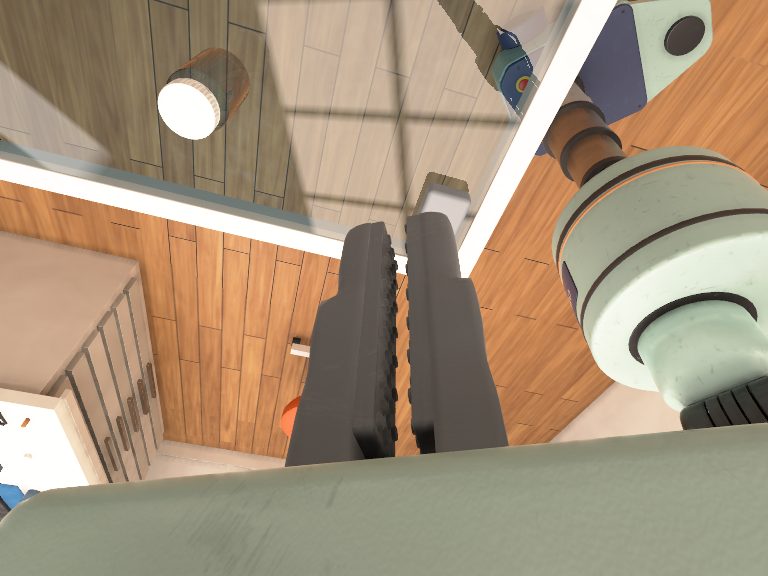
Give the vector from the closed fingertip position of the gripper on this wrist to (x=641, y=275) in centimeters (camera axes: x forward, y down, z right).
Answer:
(45.5, 1.0, 34.7)

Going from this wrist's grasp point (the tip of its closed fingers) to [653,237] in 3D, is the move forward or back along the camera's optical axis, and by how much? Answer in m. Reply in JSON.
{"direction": "forward", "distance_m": 0.469}

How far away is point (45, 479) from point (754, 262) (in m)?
2.607

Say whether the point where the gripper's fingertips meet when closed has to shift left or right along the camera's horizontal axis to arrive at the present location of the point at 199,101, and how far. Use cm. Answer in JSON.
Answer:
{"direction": "left", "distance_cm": 20.9}

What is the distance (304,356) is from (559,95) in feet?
7.063

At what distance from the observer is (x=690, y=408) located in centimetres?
56.0

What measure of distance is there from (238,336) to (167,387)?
834mm

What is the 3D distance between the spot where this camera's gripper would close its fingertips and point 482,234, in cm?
62.2

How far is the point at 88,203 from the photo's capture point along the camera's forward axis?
197.0 cm

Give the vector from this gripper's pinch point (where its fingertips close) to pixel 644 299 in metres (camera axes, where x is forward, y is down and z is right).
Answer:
(0.479, 0.044, 0.366)

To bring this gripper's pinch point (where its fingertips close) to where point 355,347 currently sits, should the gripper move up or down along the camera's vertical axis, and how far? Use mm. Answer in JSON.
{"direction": "down", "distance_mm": 38}

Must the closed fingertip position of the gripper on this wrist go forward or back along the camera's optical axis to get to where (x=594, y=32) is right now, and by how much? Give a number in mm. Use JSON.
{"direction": "forward", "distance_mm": 392}

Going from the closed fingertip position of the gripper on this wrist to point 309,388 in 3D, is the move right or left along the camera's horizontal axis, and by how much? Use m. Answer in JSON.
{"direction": "left", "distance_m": 0.018}

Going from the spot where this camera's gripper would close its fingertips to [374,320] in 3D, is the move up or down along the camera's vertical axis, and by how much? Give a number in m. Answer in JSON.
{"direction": "down", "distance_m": 0.033}

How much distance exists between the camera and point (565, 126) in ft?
3.610

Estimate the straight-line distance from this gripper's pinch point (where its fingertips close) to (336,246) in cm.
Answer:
63.4

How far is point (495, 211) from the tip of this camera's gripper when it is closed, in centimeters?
60.0

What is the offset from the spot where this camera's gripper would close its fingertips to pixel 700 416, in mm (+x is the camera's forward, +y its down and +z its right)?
(403, 188, 390)

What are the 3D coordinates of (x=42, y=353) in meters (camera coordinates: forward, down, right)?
(1.712, 0.261, -1.363)

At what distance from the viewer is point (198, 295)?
7.680 ft
